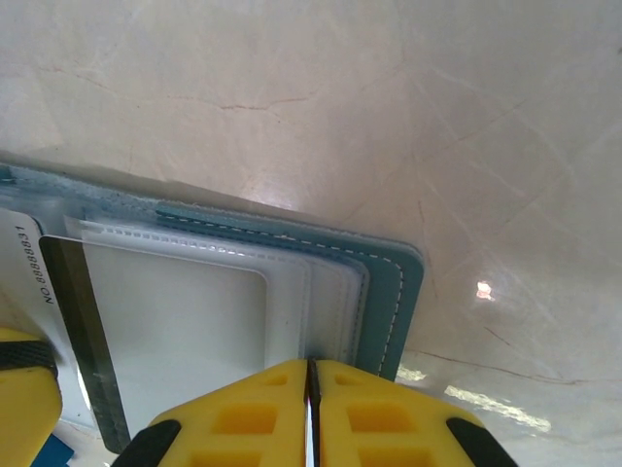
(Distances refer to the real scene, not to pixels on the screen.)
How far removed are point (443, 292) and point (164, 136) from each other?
6.6cm

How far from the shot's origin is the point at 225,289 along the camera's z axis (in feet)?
0.281

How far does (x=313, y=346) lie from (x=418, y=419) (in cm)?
3.1

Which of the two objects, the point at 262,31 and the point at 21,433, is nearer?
the point at 262,31

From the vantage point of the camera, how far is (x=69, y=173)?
9.1 cm

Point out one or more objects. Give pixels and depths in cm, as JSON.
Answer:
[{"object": "table", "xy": [389, 117], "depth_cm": 6.4}]

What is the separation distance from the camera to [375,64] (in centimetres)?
6.1

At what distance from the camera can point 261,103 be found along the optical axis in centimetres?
6.9

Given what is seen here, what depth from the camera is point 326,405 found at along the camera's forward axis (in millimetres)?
67

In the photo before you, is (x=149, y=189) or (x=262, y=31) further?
(x=149, y=189)

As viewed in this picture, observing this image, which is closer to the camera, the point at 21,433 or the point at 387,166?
the point at 387,166

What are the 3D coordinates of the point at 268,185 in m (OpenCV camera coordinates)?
(-0.008, -0.010, 0.077)

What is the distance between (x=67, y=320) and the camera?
10.4cm

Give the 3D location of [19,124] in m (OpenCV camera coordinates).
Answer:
(-0.067, -0.026, 0.088)

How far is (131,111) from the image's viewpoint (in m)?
0.078

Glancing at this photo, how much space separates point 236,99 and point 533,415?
9.4cm

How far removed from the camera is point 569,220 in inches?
2.51

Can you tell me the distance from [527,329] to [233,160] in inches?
2.68
